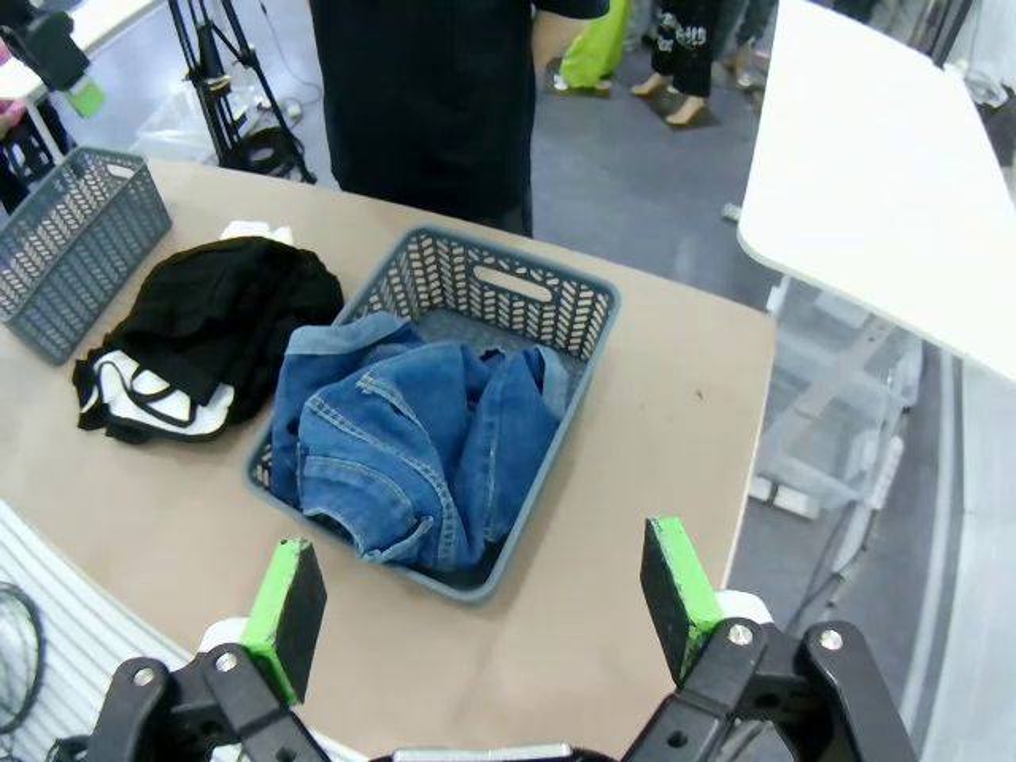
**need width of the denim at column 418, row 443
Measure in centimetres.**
21.8 centimetres

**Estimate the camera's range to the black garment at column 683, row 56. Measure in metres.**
2.014 metres

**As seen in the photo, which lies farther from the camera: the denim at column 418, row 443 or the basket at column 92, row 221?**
the basket

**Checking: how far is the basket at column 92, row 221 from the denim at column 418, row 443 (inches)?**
22.3 inches

